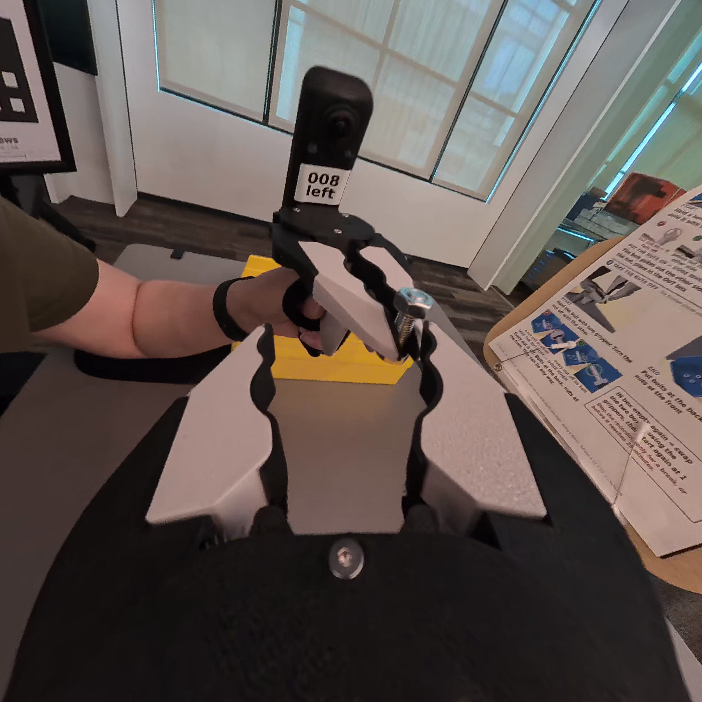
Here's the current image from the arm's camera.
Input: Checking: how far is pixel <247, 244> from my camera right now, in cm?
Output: The depth is 239.1 centimeters.
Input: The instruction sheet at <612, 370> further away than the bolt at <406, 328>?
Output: Yep.
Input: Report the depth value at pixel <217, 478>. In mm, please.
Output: Around 67 millimeters.
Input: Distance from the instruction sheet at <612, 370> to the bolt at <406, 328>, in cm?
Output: It comes to 33.5 centimeters.
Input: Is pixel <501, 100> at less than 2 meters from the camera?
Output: Nope.
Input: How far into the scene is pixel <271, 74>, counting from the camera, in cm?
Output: Its depth is about 215.7 centimeters.
